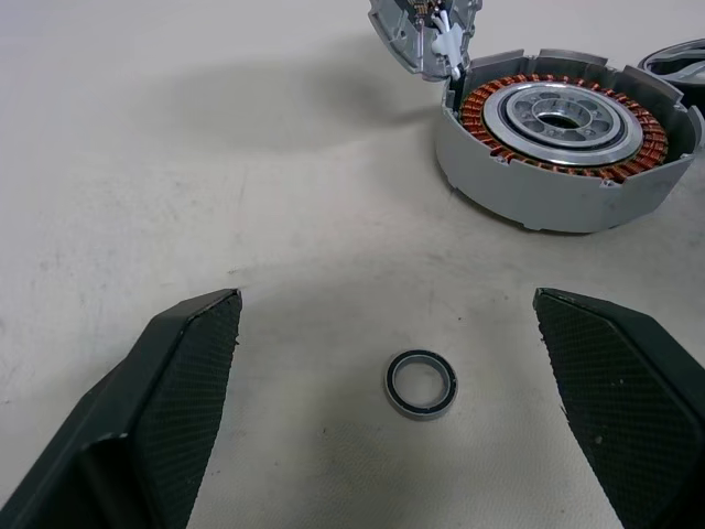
[request] What's the front-to-back distance from the point at x=563, y=388 to the point at x=160, y=250, relative to the camera? Report lengths in centimeters. Tell me briefly.
[reply] Estimated 6.6 cm.
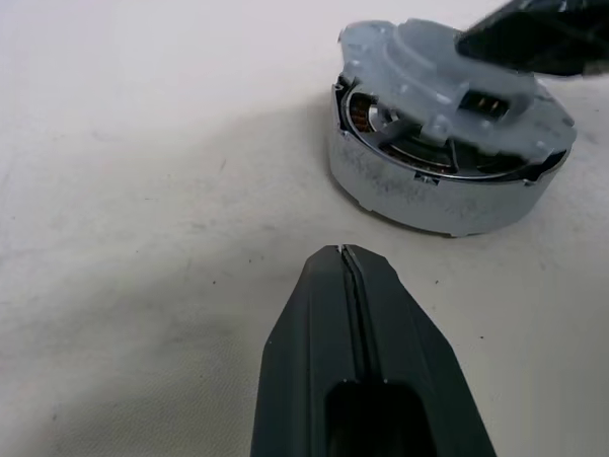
[request] What's the front-to-back distance from the point at x=364, y=291 to the point at x=44, y=253, relative to the camera? Report lengths in centimeters. Tell me briefly.
[reply] Estimated 5.8 cm.
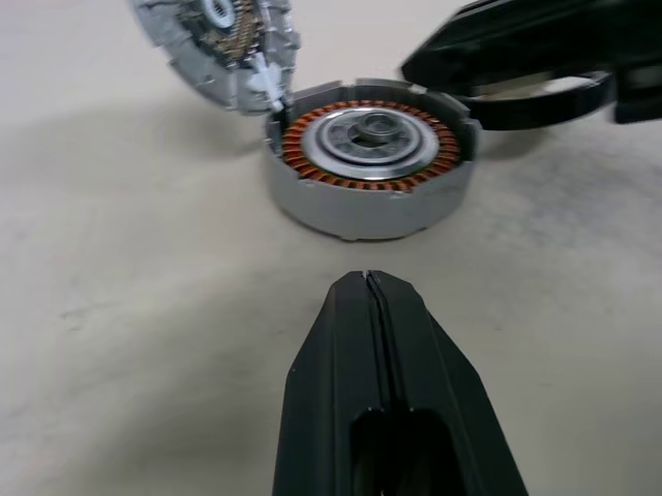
[request] What's the front-to-back distance from the point at x=167, y=457 to the point at x=479, y=281, relative to the camera? Report lengths in centimeters. Tell me briefly.
[reply] Estimated 4.0 cm.
